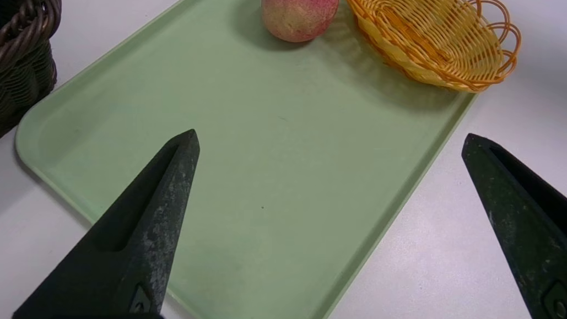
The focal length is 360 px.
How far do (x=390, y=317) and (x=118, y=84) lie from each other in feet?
0.945

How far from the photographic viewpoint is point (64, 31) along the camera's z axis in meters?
0.319

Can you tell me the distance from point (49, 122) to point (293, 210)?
204 mm

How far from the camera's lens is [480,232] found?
0.970 ft

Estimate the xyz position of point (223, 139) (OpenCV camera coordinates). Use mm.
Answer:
(-49, -17, 298)

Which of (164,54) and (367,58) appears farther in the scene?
(367,58)

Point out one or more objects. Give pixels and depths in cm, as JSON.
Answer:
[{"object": "dish", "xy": [430, 25], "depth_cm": 34.6}]

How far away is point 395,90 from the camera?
333 mm

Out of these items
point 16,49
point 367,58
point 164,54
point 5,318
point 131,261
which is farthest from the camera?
point 367,58

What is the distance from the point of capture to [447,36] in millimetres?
343

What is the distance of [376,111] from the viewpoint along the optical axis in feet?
1.058

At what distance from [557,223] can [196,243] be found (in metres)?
0.231

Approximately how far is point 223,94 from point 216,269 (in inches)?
5.72

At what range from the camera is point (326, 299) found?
0.861ft

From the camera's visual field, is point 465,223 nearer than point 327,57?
Yes

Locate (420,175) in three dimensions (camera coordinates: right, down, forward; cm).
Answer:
(12.0, 1.4, 30.5)

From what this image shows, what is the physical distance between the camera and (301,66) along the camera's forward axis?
330 millimetres

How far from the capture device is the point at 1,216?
262mm
